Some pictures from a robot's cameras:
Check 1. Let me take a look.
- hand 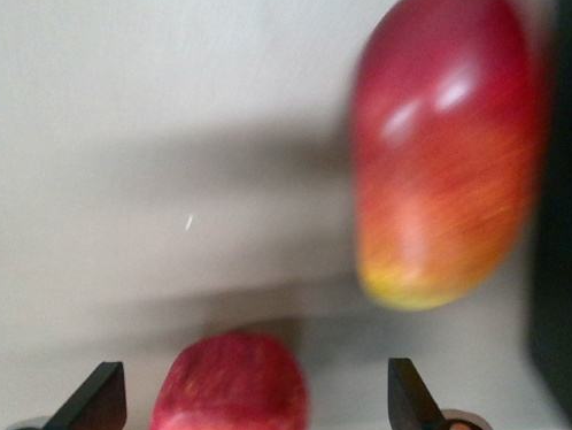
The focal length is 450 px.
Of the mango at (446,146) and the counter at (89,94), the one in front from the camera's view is the mango.
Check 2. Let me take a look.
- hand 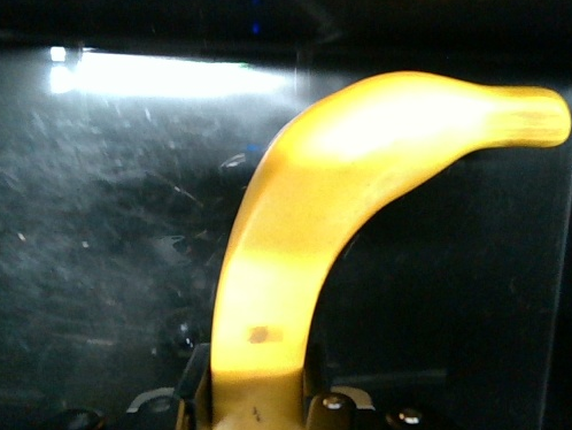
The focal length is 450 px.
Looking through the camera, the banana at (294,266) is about 13.3 centimeters away.
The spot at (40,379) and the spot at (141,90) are 12.1 centimeters apart.
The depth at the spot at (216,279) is 17.4 centimeters.
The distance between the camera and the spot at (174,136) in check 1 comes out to 18.8 centimeters.
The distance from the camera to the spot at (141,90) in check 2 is 15.8 centimeters.
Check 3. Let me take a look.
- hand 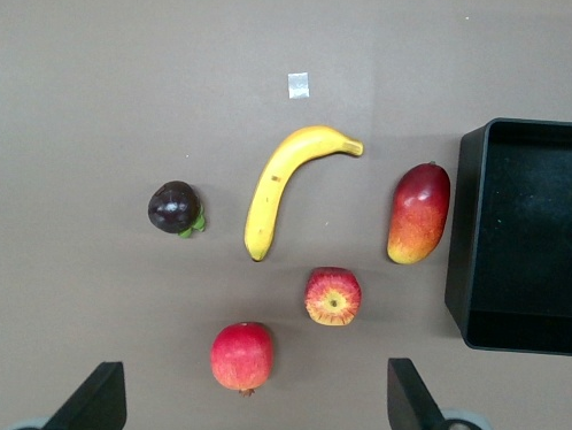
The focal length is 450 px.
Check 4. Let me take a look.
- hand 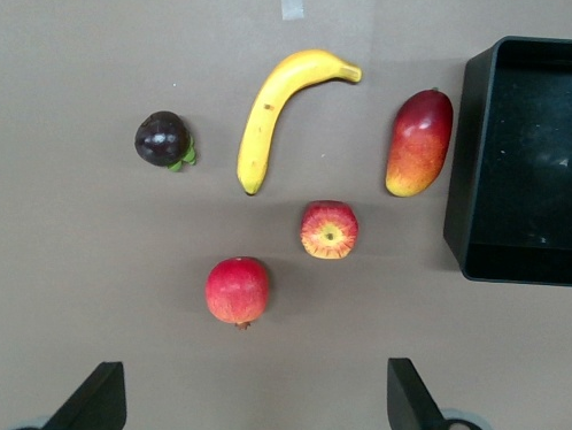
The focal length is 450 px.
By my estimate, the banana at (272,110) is 49.1 centimeters from the camera.
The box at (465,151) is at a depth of 47.2 centimeters.
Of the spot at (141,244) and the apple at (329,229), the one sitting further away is the spot at (141,244).
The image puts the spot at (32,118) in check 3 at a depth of 56.1 centimeters.
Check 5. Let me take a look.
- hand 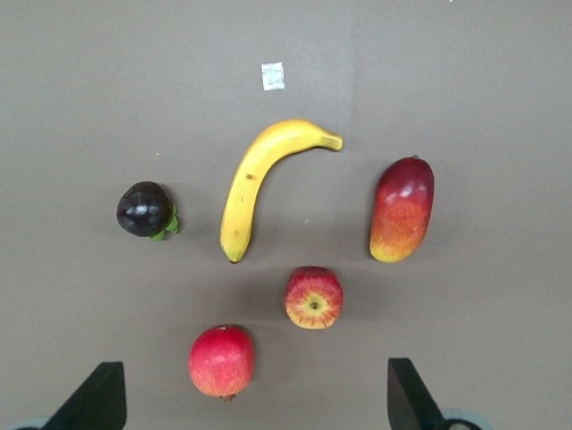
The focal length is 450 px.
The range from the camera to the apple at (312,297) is 48.9 centimeters.
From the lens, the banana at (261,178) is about 49.8 centimeters away.
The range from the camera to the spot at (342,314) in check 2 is 17.9 centimeters.
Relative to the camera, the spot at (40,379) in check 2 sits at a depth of 17.8 centimeters.
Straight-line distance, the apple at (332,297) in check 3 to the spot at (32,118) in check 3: 43.6 centimeters.
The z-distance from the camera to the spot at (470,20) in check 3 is 52.0 centimeters.
